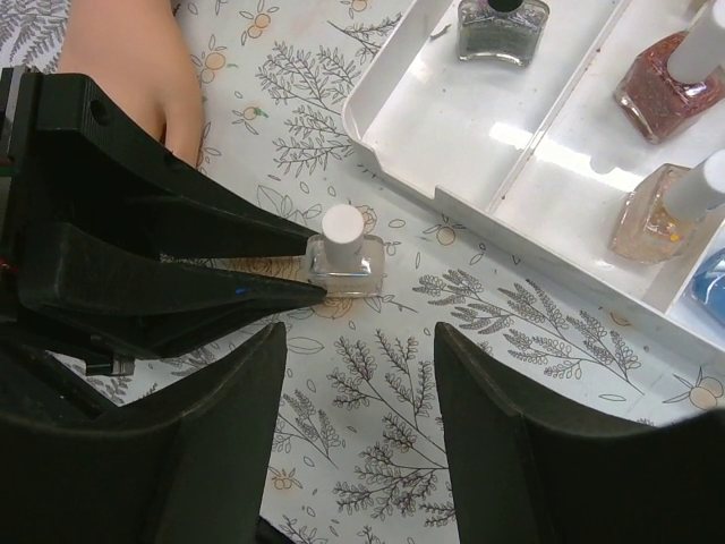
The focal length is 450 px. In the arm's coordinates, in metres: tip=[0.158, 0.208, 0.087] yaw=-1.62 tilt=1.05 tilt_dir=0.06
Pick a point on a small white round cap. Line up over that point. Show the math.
Small white round cap: pixel (343, 223)
Where the gripper would land: (389, 340)
Gap right in the picture ~ -0.006 m
Gap up in the picture ~ 0.040 m
Picture right, in the arm's axes = (cos(yaw), sin(yaw)) = (cos(-1.62), sin(-1.62)) = (-0.049, -0.999)
Picture up, in the arm's axes = (-sin(yaw), cos(yaw)) = (0.999, -0.049)
Move = gap right * picture right + gap up * picture up = -0.006 * (-0.049, -0.999) + 0.040 * (0.999, -0.049) = (0.040, 0.004) m
Goal = tip + move = (0.158, 0.208) + (0.040, 0.004) = (0.198, 0.212) m
Length of the move = sqrt(0.040**2 + 0.004**2) = 0.040 m
Lined up before the move (within 0.02 m)? 0.040 >= 0.02, so no
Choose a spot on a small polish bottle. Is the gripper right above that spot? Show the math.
Small polish bottle: pixel (343, 257)
Where the gripper would land: (389, 340)
Gap right in the picture ~ -0.011 m
Gap up in the picture ~ 0.031 m
Picture right, in the arm's axes = (cos(yaw), sin(yaw)) = (cos(-1.62), sin(-1.62)) = (-0.049, -0.999)
Picture up, in the arm's axes = (-sin(yaw), cos(yaw)) = (0.999, -0.049)
Move = gap right * picture right + gap up * picture up = -0.011 * (-0.049, -0.999) + 0.031 * (0.999, -0.049) = (0.032, 0.009) m
Goal = tip + move = (0.158, 0.208) + (0.032, 0.009) = (0.190, 0.217) m
Length of the move = sqrt(0.032**2 + 0.009**2) = 0.033 m
Lined up (within 0.02 m)? 0.033 >= 0.02, so no
